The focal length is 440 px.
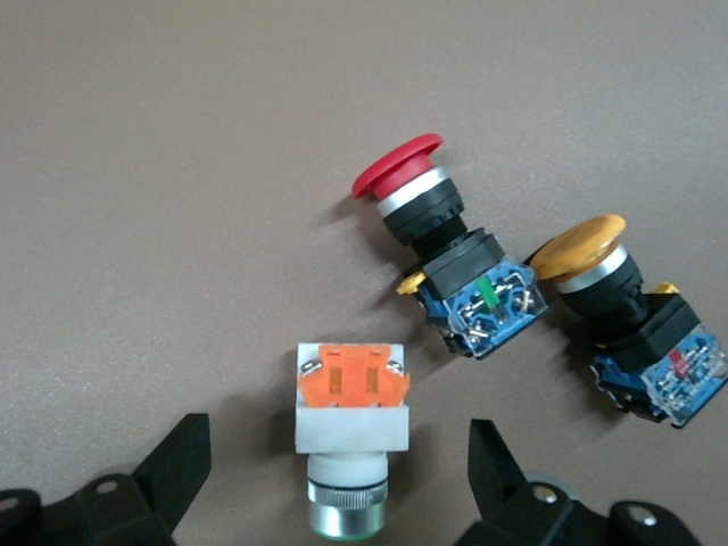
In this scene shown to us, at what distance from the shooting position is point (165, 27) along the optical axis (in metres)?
0.175

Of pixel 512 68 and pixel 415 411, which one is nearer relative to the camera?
pixel 415 411

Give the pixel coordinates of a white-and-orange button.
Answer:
[347, 437]

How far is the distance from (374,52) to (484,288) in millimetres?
112

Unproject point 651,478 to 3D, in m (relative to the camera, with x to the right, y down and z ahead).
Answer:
(0.118, 0.083, 0.182)

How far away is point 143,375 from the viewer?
0.521 feet

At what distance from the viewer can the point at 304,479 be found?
6.39 inches

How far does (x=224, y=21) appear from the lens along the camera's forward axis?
0.179 metres

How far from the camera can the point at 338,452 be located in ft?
0.453

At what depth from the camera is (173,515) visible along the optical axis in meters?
0.123

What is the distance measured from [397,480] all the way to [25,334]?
0.145 meters

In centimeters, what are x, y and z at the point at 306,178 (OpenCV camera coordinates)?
(-2.4, -4.0, 17.6)

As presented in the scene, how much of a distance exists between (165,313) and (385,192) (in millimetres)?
92

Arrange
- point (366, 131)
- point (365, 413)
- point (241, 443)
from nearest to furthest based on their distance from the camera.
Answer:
1. point (365, 413)
2. point (241, 443)
3. point (366, 131)

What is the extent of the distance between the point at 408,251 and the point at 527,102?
0.288 feet

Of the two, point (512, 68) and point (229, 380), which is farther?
point (512, 68)

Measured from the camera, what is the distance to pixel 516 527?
0.091 m

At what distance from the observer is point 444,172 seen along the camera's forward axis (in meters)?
0.154
